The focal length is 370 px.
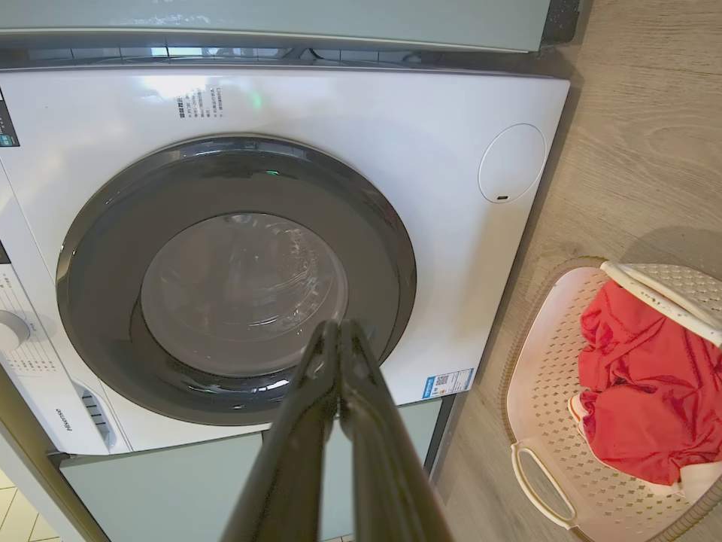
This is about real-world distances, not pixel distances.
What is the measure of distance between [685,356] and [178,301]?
609mm

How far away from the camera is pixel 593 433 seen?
0.49 m

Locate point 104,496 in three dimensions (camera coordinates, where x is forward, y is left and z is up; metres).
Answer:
(0.684, 0.506, -0.447)

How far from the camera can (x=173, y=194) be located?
1.349 ft

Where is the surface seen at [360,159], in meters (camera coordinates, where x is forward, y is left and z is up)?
(0.489, 0.002, 0.147)

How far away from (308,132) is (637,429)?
511 mm

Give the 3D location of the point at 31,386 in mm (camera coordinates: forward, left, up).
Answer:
(520, 504, -177)

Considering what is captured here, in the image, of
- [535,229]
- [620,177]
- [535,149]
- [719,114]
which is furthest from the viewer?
[535,229]

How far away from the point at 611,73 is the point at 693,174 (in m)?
0.18

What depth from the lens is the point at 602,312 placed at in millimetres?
441

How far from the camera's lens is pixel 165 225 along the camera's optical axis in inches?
17.01

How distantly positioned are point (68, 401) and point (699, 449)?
824 mm

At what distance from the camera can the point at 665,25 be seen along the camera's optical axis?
431mm

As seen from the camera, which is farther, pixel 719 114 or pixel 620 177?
pixel 620 177

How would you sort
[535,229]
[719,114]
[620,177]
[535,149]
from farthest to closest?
1. [535,229]
2. [535,149]
3. [620,177]
4. [719,114]

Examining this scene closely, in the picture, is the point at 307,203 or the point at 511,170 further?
the point at 511,170

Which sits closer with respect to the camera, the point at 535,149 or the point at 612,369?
the point at 612,369

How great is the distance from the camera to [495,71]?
505 mm

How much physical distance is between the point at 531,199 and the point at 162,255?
0.56 m

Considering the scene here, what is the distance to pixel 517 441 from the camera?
515mm

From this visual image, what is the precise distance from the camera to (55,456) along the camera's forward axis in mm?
598

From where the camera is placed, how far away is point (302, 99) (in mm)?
437

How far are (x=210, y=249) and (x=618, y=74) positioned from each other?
588 mm
